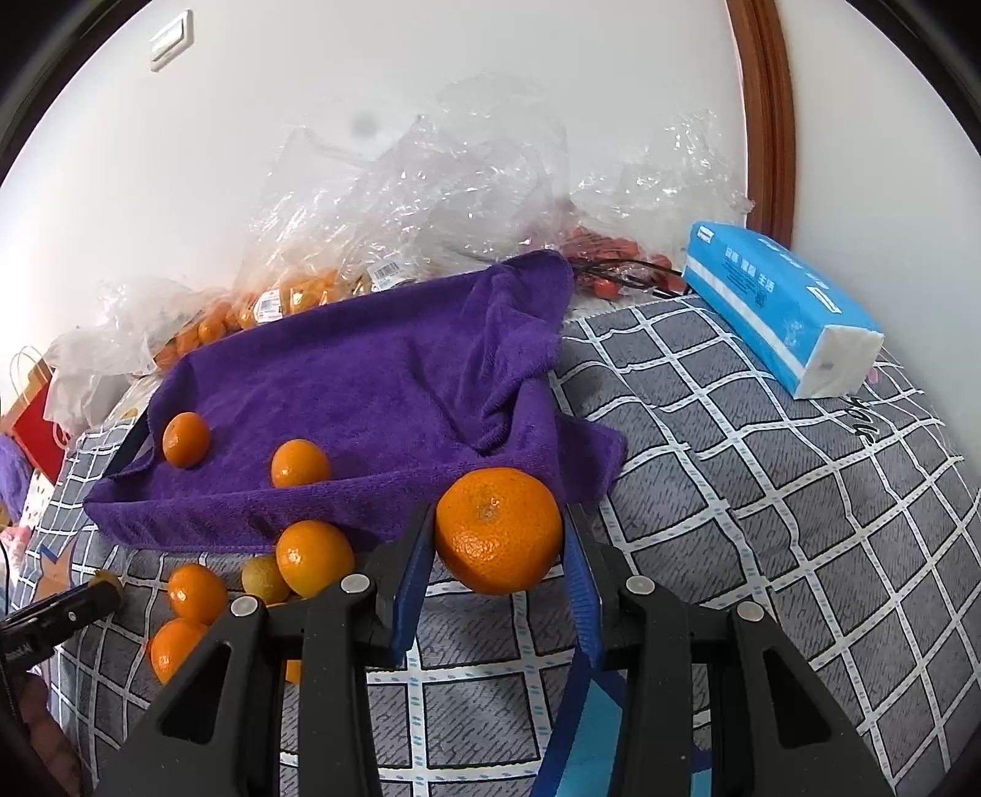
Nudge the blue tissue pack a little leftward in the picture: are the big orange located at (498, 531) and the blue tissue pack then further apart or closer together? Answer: closer together
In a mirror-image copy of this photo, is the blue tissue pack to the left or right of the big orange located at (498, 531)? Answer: left
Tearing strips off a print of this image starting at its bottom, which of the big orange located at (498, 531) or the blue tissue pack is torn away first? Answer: the big orange
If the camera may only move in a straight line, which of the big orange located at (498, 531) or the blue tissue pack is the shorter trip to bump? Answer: the big orange
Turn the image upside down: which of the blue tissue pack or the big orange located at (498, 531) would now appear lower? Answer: the blue tissue pack
